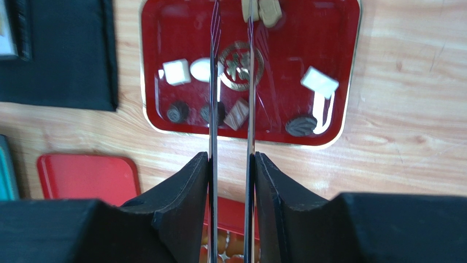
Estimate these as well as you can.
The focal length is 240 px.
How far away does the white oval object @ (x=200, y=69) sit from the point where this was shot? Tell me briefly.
Depth: 28.1cm.
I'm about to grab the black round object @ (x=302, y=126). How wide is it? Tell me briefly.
About 2.4cm across.
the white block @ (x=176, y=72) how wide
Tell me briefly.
Close to 3.3cm.
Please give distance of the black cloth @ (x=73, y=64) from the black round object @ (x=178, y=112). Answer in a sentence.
My estimate is 16.6cm.
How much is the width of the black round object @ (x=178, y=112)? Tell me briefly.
2.5cm wide.
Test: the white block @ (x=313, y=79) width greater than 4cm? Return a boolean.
false
